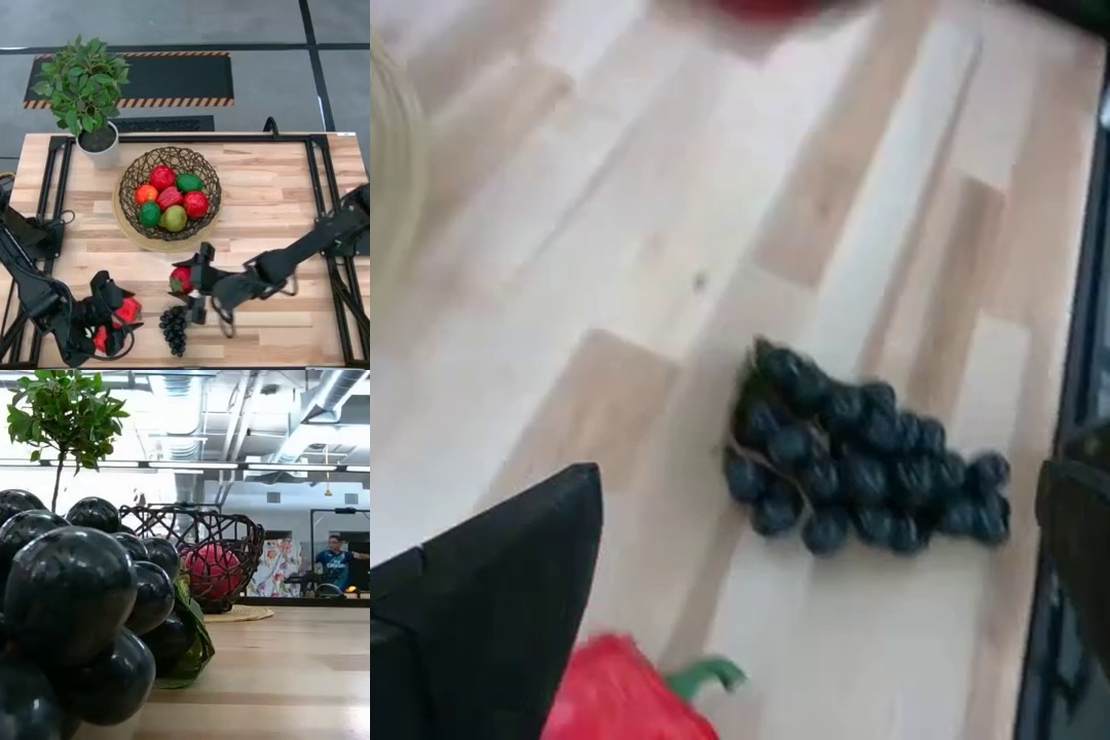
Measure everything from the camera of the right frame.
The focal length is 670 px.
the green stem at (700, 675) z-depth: 8.2 inches.
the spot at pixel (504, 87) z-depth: 14.8 inches.
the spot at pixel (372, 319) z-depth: 11.4 inches.
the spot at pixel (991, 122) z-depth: 17.8 inches.
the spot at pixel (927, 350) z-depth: 13.5 inches.
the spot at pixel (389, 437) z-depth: 10.5 inches.
